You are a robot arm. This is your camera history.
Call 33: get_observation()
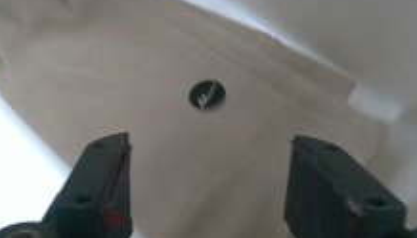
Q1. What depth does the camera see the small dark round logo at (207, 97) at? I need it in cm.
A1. 18.5 cm.

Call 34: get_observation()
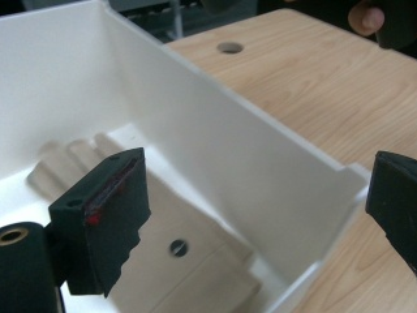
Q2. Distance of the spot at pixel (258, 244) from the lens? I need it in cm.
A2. 23.5 cm.

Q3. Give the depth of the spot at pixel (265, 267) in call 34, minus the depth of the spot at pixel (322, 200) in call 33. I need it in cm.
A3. 14.8 cm.

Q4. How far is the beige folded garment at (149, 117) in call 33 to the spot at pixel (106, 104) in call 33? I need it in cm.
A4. 2.2 cm.

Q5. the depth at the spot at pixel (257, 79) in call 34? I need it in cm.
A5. 45.1 cm.

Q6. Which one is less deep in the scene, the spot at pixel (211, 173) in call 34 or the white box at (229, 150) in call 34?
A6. The white box at (229, 150) in call 34.

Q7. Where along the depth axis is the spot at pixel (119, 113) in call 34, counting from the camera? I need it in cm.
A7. 34.7 cm.

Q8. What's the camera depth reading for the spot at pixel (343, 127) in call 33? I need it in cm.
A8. 17.9 cm.

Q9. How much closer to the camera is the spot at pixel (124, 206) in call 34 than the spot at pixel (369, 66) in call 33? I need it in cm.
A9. 10.3 cm.

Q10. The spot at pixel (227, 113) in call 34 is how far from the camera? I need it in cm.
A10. 18.8 cm.

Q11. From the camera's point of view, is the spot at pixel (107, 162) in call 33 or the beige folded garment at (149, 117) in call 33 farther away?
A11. The beige folded garment at (149, 117) in call 33.

